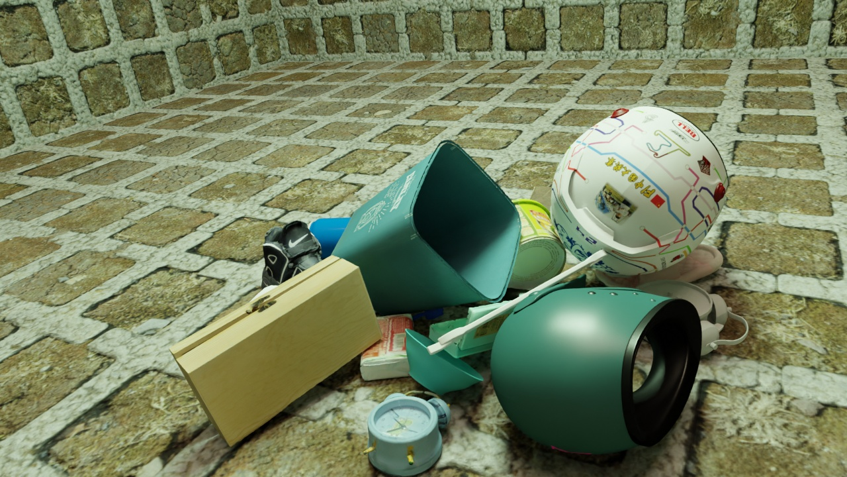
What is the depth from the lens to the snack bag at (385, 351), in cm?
88.0
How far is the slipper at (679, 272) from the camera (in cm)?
98.9
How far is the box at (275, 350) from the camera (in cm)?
80.4
